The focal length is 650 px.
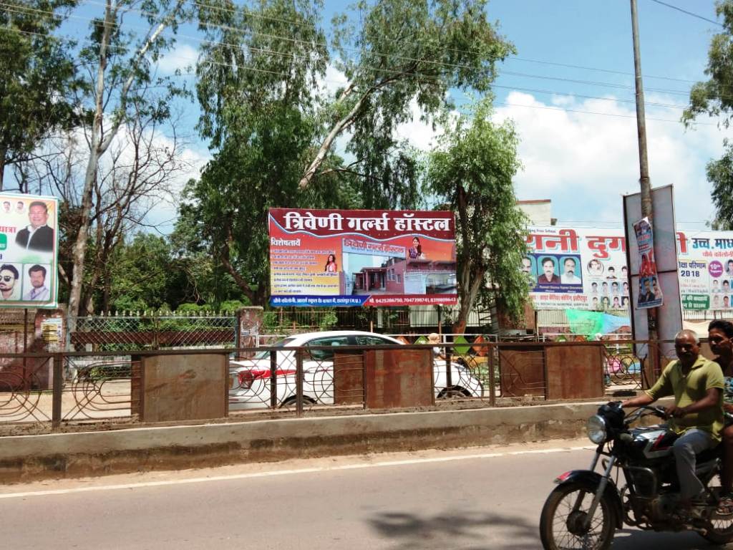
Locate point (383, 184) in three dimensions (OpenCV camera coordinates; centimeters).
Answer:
(69, -374, 2689)

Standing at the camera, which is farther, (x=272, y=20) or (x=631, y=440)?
(x=272, y=20)

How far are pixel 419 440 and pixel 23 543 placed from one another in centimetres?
492

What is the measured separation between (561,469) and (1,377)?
6.94m

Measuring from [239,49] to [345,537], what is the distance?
23242 mm

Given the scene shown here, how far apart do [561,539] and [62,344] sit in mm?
14260

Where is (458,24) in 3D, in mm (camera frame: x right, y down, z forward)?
(3637, -9892, 25750)

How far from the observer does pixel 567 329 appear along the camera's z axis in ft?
84.8

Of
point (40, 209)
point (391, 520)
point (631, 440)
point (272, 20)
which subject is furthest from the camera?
point (272, 20)

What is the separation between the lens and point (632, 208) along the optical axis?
13.8 m

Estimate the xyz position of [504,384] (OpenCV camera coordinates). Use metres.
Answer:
(2.01, 1.59, 9.49)

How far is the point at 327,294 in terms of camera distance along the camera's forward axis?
776 inches

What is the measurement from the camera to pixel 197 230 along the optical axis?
2838cm

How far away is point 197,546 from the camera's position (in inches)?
195

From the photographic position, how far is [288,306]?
1972 centimetres

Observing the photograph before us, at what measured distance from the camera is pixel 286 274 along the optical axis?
1944 cm

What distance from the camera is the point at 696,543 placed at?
5012 millimetres

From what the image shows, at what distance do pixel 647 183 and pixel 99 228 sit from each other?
17.9 m

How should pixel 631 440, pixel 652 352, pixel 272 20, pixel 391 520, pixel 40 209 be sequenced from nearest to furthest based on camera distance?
pixel 631 440 < pixel 391 520 < pixel 652 352 < pixel 40 209 < pixel 272 20

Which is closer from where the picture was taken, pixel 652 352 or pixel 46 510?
pixel 46 510

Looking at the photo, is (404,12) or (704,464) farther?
(404,12)

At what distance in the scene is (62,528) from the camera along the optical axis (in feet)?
17.8

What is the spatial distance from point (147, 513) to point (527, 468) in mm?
4284
